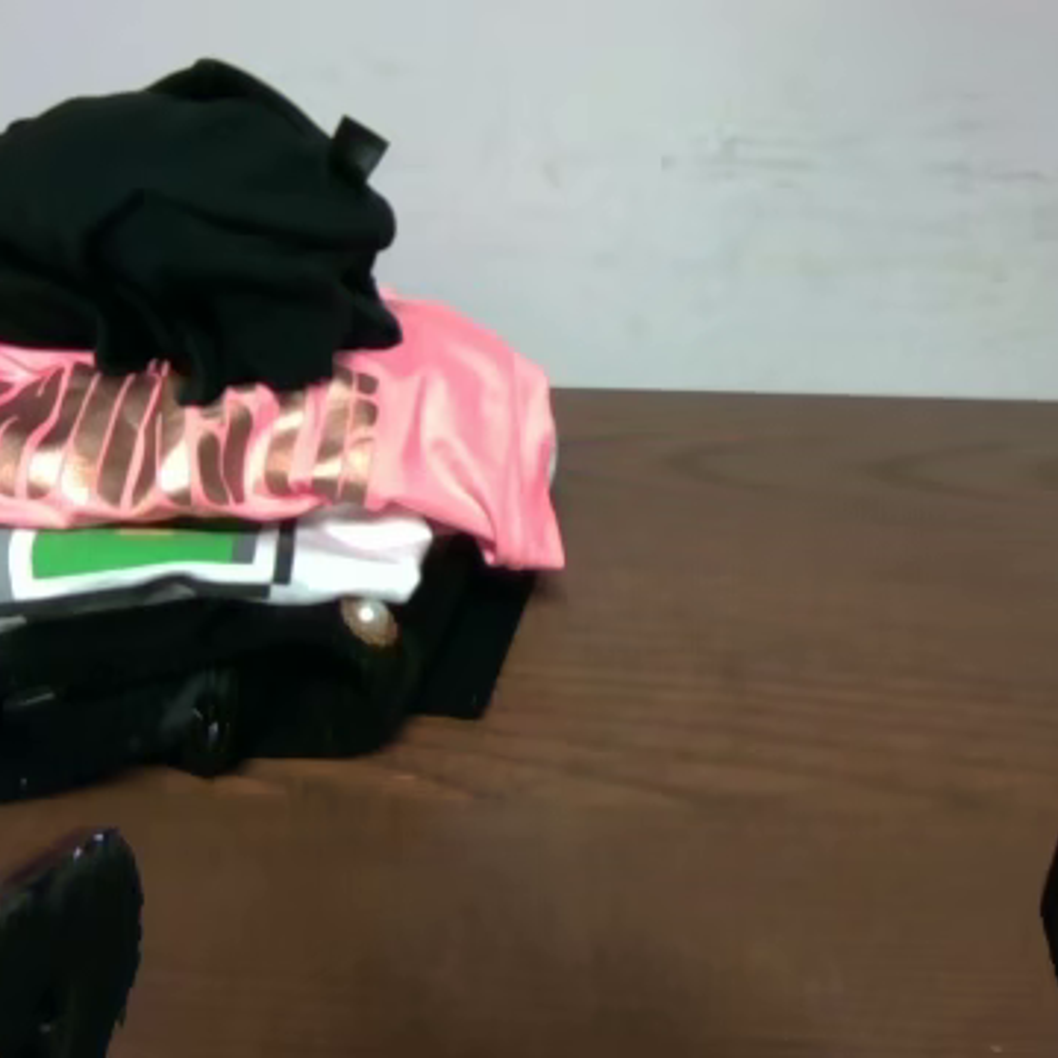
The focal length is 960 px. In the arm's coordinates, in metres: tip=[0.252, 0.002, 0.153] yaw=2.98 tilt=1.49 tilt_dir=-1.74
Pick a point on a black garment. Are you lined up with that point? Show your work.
Black garment: pixel (151, 230)
Spot straight below the gripper: below the image
Gap right in the image ~ -0.130 m
Gap up in the image ~ 0.233 m
Image right, in the arm's axes = (cos(yaw), sin(yaw)) = (cos(2.98), sin(2.98)) = (-0.987, 0.161)
Image up, in the arm's axes = (-sin(yaw), cos(yaw)) = (-0.161, -0.987)
Move = gap right * image right + gap up * image up = -0.130 * (-0.987, 0.161) + 0.233 * (-0.161, -0.987) = (0.091, -0.251) m
Target = tip + move = (0.252, 0.002) + (0.091, -0.251) = (0.343, -0.249) m
Distance to move = sqrt(0.091**2 + (-0.251)**2) = 0.267 m
Lined up (within 0.02 m)? 0.267 >= 0.02, so no
